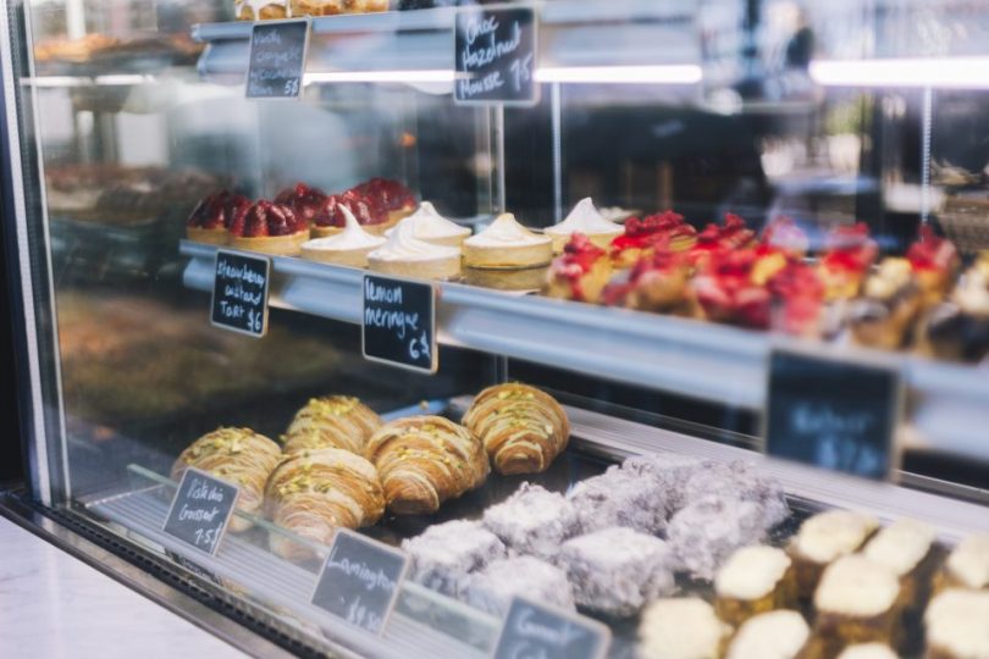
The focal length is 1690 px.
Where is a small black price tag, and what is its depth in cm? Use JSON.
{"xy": [833, 413], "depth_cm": 109.9}
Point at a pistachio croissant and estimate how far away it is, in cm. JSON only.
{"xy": [426, 463], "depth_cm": 165.3}
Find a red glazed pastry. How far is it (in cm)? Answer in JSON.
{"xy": [657, 286], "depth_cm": 128.2}
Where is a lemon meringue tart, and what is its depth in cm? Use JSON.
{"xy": [414, 256], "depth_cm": 152.6}
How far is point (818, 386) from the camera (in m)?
1.103
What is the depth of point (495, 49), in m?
1.352
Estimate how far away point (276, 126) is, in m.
1.989
